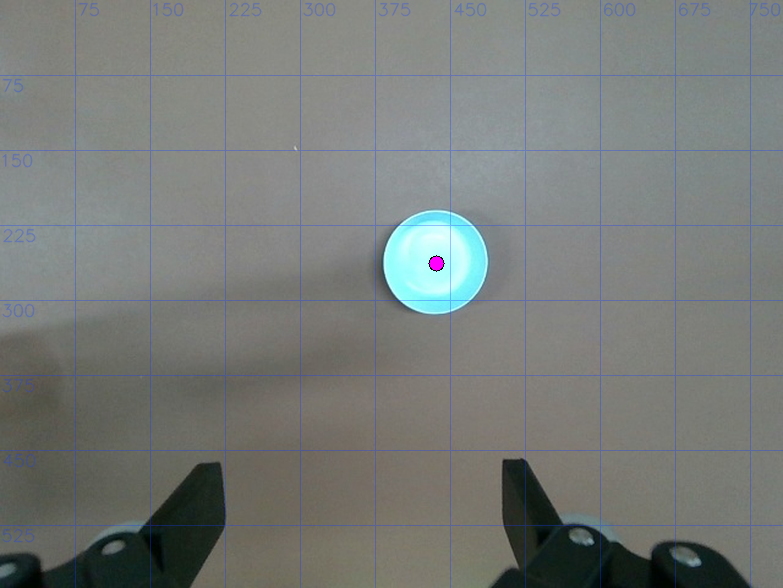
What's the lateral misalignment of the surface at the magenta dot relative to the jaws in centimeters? Right 6.5 centimetres
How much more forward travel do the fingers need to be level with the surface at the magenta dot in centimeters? 41.8 centimetres
